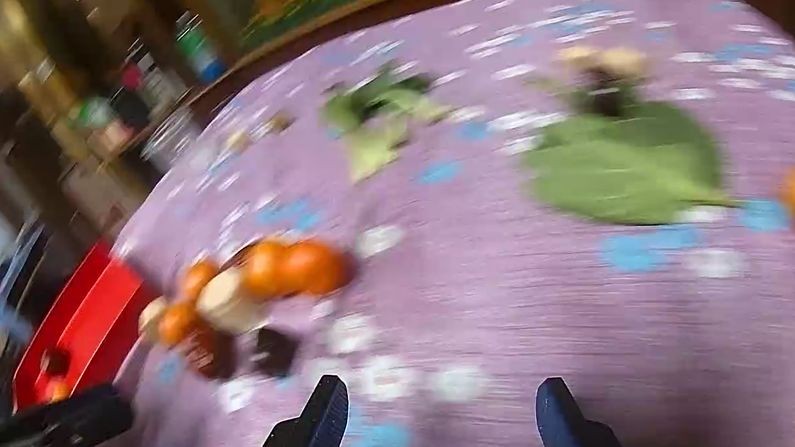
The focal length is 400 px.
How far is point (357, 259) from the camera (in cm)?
23.5
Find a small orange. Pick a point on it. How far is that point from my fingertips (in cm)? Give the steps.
Where the fingertips would meet: at (443, 389), depth ≈ 12.9 cm
Small orange: at (315, 268), depth ≈ 20.8 cm
Ahead = object depth − fingertip depth = 20.8 − 12.9 = 7.9 cm
Right of the fingertips ≈ -6.7 cm
Down from the fingertips ≈ -4.2 cm
Total distance = √(ahead² + right² + down²) = √(7.9² + (-6.7)² + (-4.2)²) = 11.2 cm
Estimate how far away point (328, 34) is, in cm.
115.8
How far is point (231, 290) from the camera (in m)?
0.216
